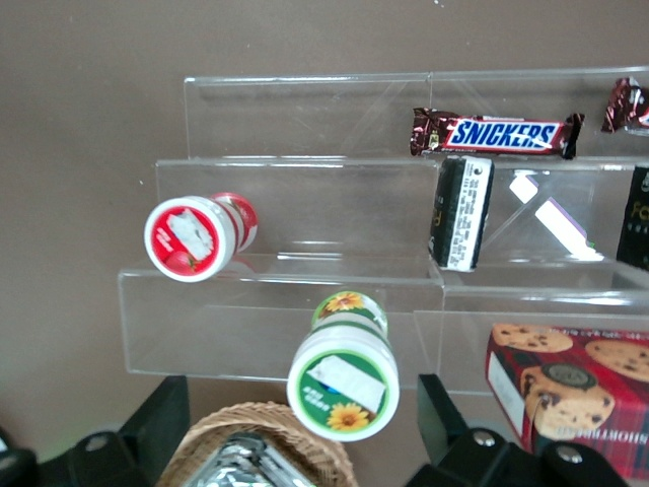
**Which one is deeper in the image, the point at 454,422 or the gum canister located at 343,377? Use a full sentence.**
Checking the gum canister located at 343,377 against the point at 454,422, the farther from the camera turns out to be the gum canister located at 343,377.

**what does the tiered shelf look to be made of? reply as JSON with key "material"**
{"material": "clear plastic"}

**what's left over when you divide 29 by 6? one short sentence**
The remainder is 5.

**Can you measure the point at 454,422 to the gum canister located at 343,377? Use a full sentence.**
Going straight from the point at 454,422 to the gum canister located at 343,377 covers 3.4 inches.

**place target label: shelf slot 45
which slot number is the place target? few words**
Slot 45

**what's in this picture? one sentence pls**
A gripper camera view of a clear tiered shelf holding snacks and small canisters, with a wicker basket below it.

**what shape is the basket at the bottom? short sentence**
The basket looks round.

